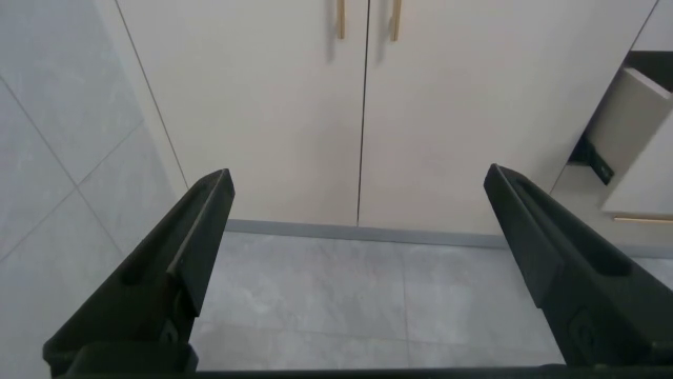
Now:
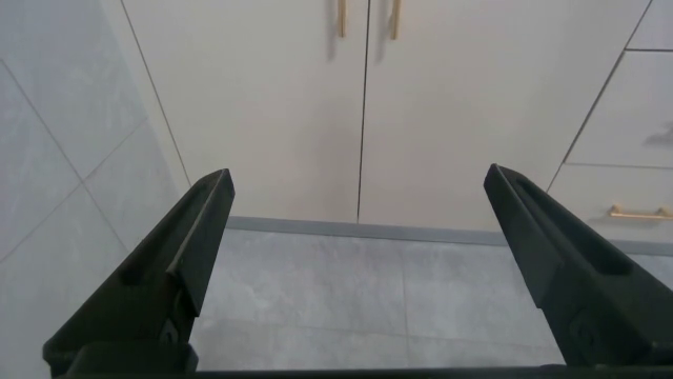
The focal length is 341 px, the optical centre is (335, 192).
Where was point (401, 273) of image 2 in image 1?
[401, 276]
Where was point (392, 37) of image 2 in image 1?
[393, 38]
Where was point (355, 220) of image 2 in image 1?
[355, 223]
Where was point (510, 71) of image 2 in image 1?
[513, 72]
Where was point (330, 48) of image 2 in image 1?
[329, 50]
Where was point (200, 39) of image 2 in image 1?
[196, 40]
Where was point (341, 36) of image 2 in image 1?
[340, 38]
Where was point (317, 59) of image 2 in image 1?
[315, 60]
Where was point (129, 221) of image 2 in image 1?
[125, 225]
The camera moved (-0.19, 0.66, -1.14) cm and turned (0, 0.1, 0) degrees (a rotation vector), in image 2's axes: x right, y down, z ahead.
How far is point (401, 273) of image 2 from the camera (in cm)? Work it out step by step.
In image 1: (401, 276)
Lens distortion: small
Without the rotation = (401, 276) rotated by (0, -0.1, 0) degrees = (400, 276)
Disparity in y = 276 - 273 = 3 px, too small to triangulate
Estimated depth ≈ 89.8 cm
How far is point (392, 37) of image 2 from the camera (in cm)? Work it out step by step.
In image 1: (393, 38)
Lens distortion: small
Without the rotation = (393, 38) rotated by (0, -0.1, 0) degrees = (392, 38)
Disparity in y = 38 - 37 = 1 px, too small to triangulate
Estimated depth ≈ 55.7 cm
